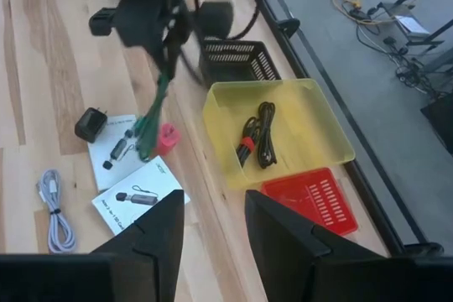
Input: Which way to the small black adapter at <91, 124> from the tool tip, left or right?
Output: left
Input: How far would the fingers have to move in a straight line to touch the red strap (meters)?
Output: about 0.386 m
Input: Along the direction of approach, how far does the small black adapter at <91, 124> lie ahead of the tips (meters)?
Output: about 0.280 m
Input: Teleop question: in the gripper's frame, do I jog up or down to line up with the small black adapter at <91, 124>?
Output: down
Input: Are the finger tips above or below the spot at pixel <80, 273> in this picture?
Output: above
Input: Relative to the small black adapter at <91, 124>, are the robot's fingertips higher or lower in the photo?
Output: lower
